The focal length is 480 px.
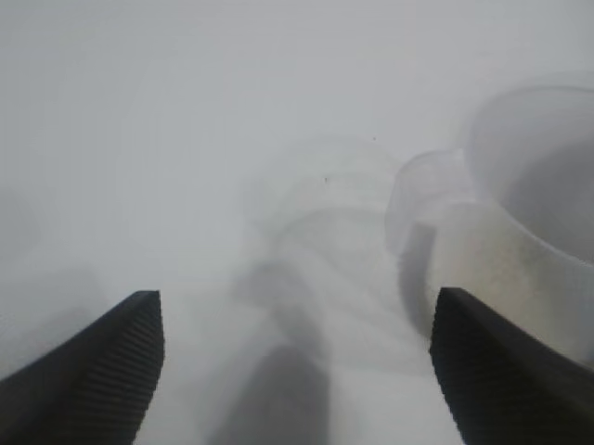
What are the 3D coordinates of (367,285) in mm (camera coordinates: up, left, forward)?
(-31, -26, 190)

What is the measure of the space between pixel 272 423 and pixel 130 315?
0.08 m

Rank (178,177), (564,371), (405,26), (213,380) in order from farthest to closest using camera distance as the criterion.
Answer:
(405,26), (178,177), (213,380), (564,371)

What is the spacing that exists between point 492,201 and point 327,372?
0.12 m

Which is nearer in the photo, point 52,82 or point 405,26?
point 52,82

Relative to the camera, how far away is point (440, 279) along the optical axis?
20.1 cm

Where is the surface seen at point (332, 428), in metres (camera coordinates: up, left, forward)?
(-0.075, -0.010, 0.162)

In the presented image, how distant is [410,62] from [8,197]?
231 millimetres

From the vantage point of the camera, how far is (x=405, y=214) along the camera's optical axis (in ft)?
0.71

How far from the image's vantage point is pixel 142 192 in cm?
21.7

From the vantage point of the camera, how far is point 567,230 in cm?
21.9

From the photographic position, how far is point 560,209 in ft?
0.74

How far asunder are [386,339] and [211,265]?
7.5 centimetres

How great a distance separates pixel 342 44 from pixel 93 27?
0.16 m

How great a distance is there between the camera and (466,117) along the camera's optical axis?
26.3 centimetres

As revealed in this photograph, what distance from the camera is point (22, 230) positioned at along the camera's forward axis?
20.5 centimetres

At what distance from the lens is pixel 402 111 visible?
261 millimetres

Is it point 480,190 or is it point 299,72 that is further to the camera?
point 299,72

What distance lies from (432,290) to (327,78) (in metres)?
0.14

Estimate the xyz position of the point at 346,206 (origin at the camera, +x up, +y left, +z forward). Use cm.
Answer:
(0.1, -1.9, 21.3)

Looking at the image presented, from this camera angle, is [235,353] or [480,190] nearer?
[235,353]

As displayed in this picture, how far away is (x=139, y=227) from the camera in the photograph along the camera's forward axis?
20.5 centimetres

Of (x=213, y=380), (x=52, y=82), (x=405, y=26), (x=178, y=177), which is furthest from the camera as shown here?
(x=405, y=26)
